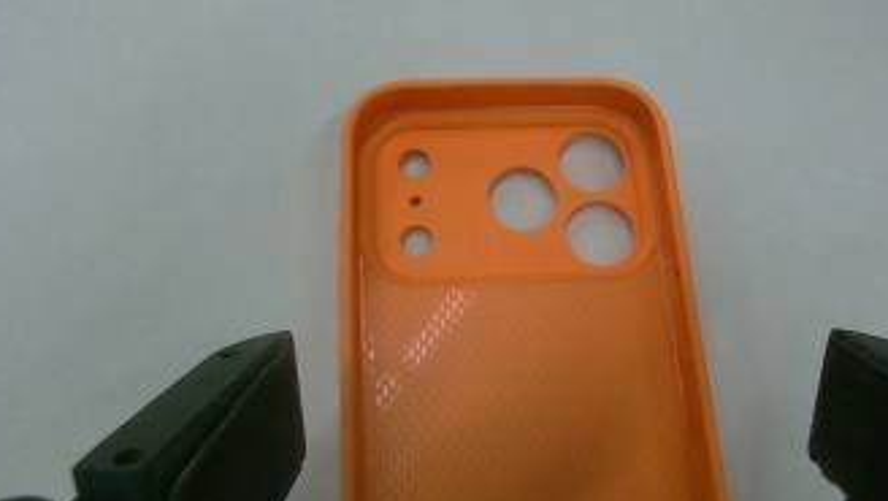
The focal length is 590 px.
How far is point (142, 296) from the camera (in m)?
0.129
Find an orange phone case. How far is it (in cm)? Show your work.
Pixel: (537, 402)
Opposite edges: (342, 361), (705, 361)
Size in the image = 705 - 342 = 363 px
Actual size: about 7.9 cm
Depth = focal length * actual size / size in the image = 590 * 7.9 / 363 = 12.8 cm
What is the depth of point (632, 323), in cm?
13.5
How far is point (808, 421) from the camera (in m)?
0.134
